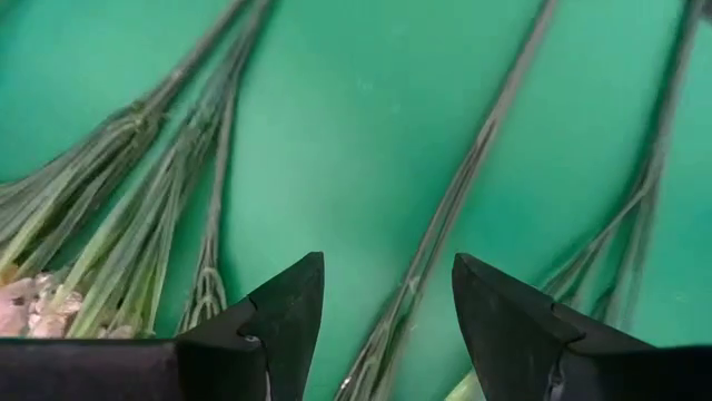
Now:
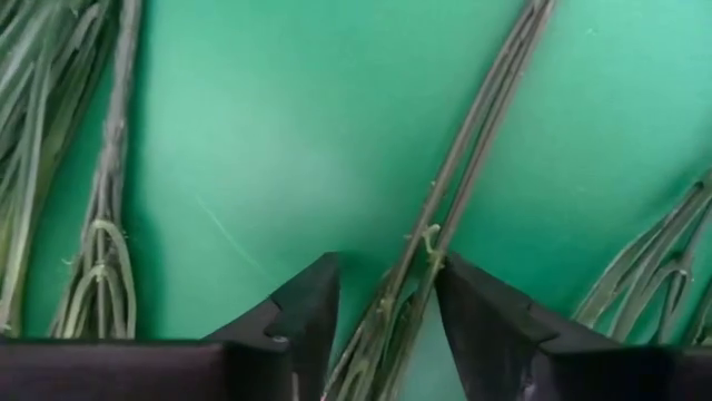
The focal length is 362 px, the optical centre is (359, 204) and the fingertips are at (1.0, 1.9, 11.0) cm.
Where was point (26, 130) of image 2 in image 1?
[166, 210]
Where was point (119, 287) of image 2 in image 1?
[218, 312]
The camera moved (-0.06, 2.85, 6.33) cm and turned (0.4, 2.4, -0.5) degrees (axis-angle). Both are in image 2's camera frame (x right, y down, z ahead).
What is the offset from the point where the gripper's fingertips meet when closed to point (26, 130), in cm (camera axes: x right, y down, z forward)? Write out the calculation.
Same point in image 1: (166, 210)
Lens distortion: small
Without the rotation = (166, 210) rotated by (-0.4, -2.4, 0.5) degrees = (146, 211)
Disparity in x = 146 - 26 = 120 px
Pixels from centre = 146 - 359 = -213 px
Depth = (focal length * move right - pixels from centre * move ahead) / disparity = (362 * (-0.06) - (-213) * 6.33) / 120 = (-21.72 - (-1348.29)) / 120 = 1326.57 / 120 = 11.1 cm
Right of the camera = (x - centre x) * depth / focal length = (26 - 359) * 11.1 / 362 = -10.2 cm
Down from the camera = (y - centre y) * depth / focal length = (130 - 204) * 11.1 / 362 = -2.3 cm
From the fingertips = (right, down, depth) - fingertips = (-10.2, -2.3, 11.1) - (1.0, 1.9, 11.0) = (-11.2, -4.2, 0.1) cm
Would closing now pinch that exact spot? no
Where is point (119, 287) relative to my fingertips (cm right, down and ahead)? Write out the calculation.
Same point in image 1: (218, 312)
Lens distortion: small
Without the rotation = (218, 312) rotated by (-0.4, -2.4, 0.5) degrees = (199, 315)
Disparity in x = 199 - 119 = 80 px
Pixels from centre = 199 - 359 = -160 px
Depth = (focal length * move right - pixels from centre * move ahead) / disparity = (362 * (-0.06) - (-160) * 6.33) / 80 = (-21.72 - (-1012.8)) / 80 = 991.08 / 80 = 12.4 cm
Right of the camera = (x - centre x) * depth / focal length = (119 - 359) * 12.4 / 362 = -8.2 cm
Down from the camera = (y - centre y) * depth / focal length = (287 - 204) * 12.4 / 362 = 2.8 cm
From the fingertips = (right, down, depth) - fingertips = (-8.2, 2.8, 12.4) - (1.0, 1.9, 11.0) = (-9.2, 0.9, 1.4) cm
Would closing now pinch that exact spot? no
